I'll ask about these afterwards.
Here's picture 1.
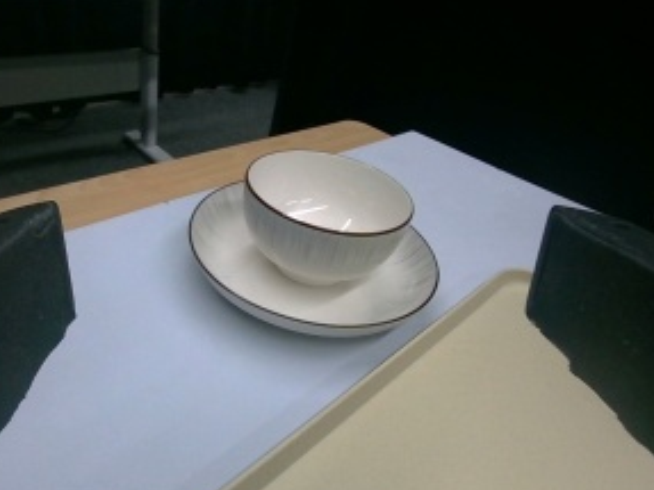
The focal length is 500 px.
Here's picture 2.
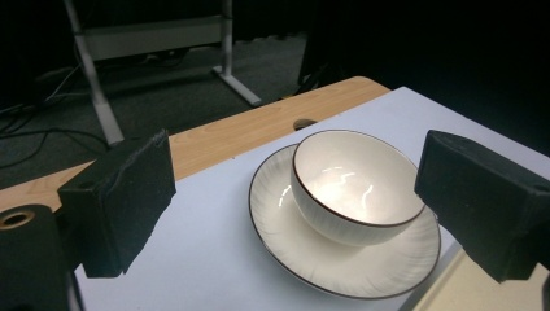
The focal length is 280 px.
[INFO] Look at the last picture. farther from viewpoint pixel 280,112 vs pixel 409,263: pixel 280,112
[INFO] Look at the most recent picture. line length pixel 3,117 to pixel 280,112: 160.3 centimetres
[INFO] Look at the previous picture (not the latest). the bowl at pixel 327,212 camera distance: 39.3 centimetres
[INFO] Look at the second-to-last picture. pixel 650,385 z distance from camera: 7.6 centimetres
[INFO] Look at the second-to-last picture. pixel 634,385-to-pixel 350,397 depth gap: 19.4 centimetres
